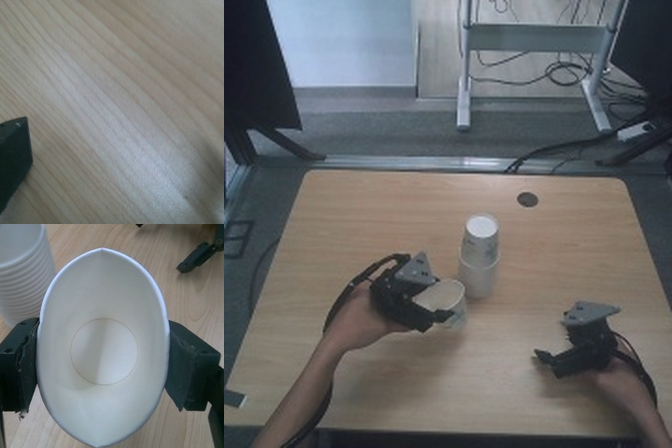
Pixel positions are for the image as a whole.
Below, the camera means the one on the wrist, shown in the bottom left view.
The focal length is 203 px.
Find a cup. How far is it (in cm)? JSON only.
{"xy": [102, 359], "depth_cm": 12.0}
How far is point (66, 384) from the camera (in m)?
0.10
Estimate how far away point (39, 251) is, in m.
0.15
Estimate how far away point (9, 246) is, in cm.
13.4
